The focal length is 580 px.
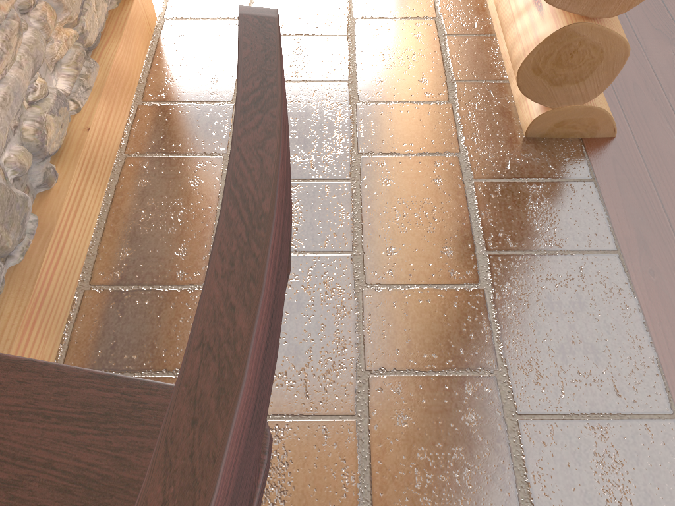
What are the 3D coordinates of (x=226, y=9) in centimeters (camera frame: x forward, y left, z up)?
(256, 49, 107)

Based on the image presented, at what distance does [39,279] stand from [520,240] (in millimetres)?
1384

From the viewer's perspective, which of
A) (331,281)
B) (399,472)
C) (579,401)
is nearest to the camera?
(399,472)

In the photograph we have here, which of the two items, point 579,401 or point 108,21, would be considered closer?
point 579,401

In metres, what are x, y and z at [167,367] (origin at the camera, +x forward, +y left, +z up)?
(1.58, 0.46, -0.31)

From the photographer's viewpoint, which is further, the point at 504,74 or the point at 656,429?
the point at 504,74

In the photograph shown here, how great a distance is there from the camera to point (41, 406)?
63cm

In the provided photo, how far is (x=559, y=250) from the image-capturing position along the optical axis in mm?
1809

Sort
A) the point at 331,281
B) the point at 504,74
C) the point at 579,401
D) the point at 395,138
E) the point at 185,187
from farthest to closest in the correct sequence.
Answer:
1. the point at 504,74
2. the point at 395,138
3. the point at 185,187
4. the point at 331,281
5. the point at 579,401

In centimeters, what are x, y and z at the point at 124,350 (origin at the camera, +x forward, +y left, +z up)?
(161, 59, -27)

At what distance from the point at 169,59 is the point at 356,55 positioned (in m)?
0.76

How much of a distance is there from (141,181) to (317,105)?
701 mm

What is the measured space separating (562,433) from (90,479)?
1.23m

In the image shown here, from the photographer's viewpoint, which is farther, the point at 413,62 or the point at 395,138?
the point at 413,62

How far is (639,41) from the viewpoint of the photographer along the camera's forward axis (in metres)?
2.43

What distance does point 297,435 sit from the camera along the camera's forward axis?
1.47m

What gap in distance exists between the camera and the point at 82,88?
1882 millimetres

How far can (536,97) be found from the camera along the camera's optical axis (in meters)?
1.95

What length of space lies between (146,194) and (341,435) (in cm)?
103

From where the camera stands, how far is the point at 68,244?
5.50ft

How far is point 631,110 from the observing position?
2181mm

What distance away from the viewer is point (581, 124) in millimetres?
2048

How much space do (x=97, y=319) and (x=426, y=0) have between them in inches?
76.3
